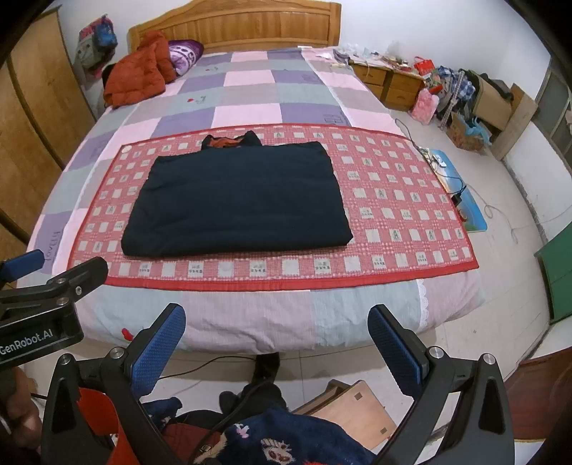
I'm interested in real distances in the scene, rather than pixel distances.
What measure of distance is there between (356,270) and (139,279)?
1.939ft

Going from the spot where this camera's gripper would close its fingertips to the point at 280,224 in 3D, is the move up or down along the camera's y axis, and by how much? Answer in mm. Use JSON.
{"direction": "up", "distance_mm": 82}

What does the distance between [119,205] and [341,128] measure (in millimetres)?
964

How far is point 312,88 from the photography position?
1081 mm

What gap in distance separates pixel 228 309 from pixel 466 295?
75.2cm

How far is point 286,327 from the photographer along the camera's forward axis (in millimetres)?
484

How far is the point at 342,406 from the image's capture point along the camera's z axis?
1.720ft

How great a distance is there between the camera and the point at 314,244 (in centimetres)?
55.5

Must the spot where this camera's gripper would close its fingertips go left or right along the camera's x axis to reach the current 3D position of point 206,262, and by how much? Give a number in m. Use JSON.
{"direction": "left", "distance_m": 0.192}

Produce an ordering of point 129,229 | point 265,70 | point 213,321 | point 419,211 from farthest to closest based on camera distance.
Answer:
point 265,70
point 419,211
point 129,229
point 213,321

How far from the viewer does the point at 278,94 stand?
102.0cm

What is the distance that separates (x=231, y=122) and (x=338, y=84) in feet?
2.757

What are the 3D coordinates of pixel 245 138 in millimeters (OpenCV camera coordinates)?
(-128, -376, 728)

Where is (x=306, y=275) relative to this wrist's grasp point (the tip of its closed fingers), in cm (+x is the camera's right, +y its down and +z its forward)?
(6.2, 4.6, 40.7)

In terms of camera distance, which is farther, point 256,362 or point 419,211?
point 256,362

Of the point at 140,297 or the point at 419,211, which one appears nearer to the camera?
the point at 140,297

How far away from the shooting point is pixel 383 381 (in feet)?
2.625

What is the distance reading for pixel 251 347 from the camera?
1.575ft

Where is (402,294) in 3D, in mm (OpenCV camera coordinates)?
(335, 142, 527)

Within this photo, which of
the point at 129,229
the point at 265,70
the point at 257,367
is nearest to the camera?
the point at 129,229

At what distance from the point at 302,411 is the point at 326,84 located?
172.2 centimetres

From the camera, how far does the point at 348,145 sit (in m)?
0.808

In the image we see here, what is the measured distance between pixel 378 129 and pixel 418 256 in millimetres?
682

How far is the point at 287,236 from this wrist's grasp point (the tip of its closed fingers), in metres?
0.429

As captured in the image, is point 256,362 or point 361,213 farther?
point 256,362

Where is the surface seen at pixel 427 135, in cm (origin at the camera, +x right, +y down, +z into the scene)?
(157.2, -115.1, 177.2)

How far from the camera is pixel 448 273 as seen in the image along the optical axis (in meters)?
0.560
